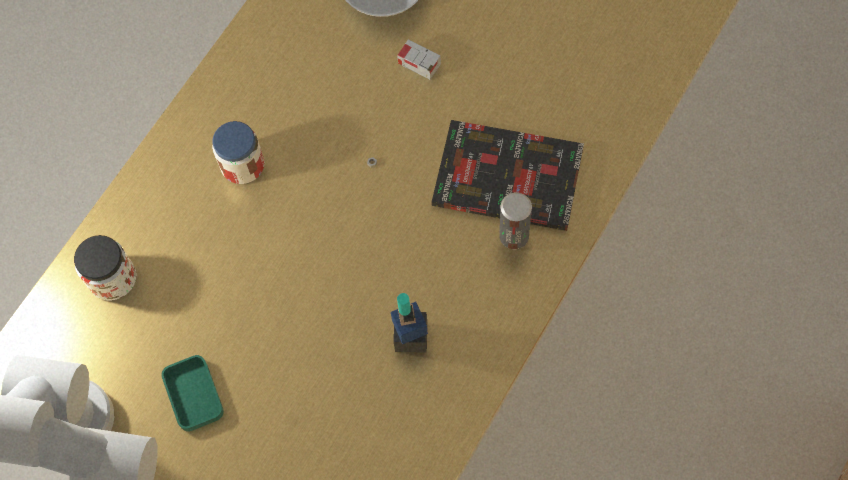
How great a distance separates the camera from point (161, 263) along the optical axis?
93.20 inches

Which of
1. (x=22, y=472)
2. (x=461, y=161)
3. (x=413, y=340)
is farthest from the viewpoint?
(x=22, y=472)

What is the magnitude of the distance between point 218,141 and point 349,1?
399 millimetres

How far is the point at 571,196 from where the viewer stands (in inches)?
93.34

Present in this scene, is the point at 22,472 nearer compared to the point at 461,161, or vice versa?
the point at 461,161

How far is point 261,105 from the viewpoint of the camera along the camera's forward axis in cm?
248.4

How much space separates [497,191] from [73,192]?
1.415 metres

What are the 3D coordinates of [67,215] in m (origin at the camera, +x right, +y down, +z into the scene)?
(-0.899, -0.062, 3.334)

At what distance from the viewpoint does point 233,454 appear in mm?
2228

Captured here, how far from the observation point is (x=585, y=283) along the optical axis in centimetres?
321.4

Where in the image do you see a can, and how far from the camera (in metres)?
[515,220], 2.233 metres

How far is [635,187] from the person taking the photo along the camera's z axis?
330.8 cm

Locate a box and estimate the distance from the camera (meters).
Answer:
(419, 59), 2.473 meters

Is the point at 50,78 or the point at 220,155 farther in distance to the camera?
the point at 50,78

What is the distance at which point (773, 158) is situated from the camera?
3.325 metres

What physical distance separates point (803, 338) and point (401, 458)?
4.347ft

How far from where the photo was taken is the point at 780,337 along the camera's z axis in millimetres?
3144

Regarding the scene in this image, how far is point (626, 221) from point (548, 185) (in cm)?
93.6

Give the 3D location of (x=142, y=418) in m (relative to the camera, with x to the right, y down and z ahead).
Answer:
(-0.481, 0.305, 2.258)
